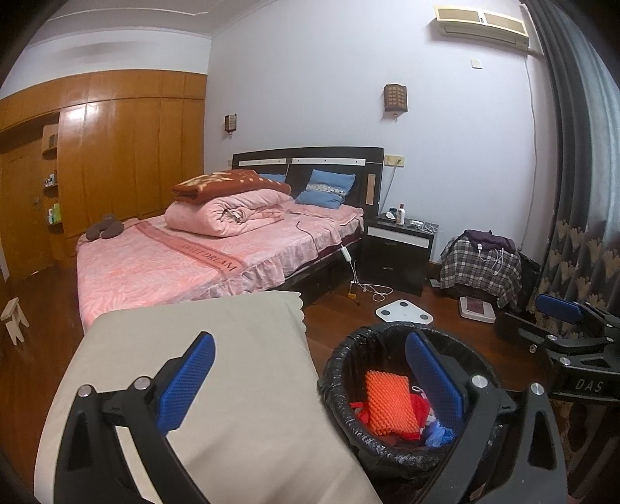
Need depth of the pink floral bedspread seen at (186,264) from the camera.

94.4 cm

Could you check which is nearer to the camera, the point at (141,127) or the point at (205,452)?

The point at (205,452)

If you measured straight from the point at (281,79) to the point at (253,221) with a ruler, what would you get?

189.0 cm

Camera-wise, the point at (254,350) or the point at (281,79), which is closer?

The point at (254,350)

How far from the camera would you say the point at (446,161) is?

147.9 cm

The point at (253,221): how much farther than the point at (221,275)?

48.9 cm

